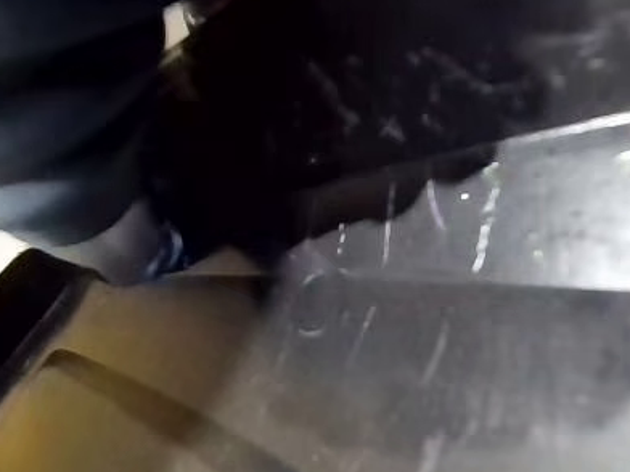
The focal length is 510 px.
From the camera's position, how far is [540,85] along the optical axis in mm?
73

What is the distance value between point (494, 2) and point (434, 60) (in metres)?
0.011

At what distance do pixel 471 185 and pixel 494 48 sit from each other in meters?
0.020

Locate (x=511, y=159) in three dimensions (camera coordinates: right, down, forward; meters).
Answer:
(0.029, -0.011, 0.077)

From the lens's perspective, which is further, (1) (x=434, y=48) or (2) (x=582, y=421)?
(1) (x=434, y=48)

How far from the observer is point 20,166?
0.215 feet

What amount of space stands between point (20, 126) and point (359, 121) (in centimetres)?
5.3

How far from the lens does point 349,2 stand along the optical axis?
0.078 meters

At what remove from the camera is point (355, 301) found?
0.081 metres

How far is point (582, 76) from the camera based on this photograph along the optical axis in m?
0.070

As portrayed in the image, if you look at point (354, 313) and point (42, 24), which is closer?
point (42, 24)

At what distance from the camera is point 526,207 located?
0.071m

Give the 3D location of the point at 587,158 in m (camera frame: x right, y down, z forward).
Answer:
(0.036, -0.010, 0.070)

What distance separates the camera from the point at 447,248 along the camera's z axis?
0.249 feet

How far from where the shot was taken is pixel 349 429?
2.68 inches

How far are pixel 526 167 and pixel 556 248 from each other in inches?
0.59

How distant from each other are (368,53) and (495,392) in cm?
5.3

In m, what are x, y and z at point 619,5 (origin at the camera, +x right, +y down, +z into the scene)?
(0.037, -0.028, 0.064)

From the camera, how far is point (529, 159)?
7.5 centimetres

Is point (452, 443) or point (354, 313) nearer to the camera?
point (452, 443)
